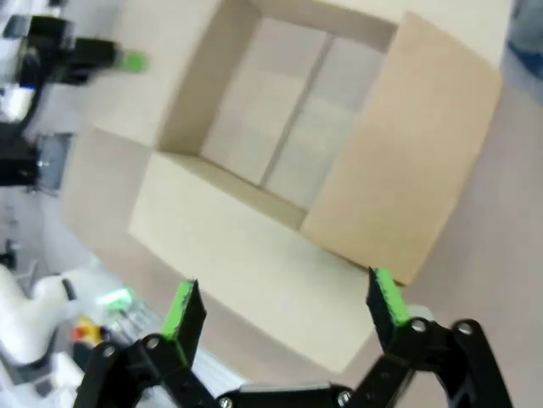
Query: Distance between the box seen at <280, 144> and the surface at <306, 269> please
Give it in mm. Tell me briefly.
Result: Straight line: 191mm.
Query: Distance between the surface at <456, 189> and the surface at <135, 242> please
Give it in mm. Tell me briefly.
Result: Straight line: 530mm.
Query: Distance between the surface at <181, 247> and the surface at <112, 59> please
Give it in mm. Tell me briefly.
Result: Straight line: 247mm.
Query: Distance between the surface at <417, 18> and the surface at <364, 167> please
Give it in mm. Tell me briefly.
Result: Straight line: 152mm.
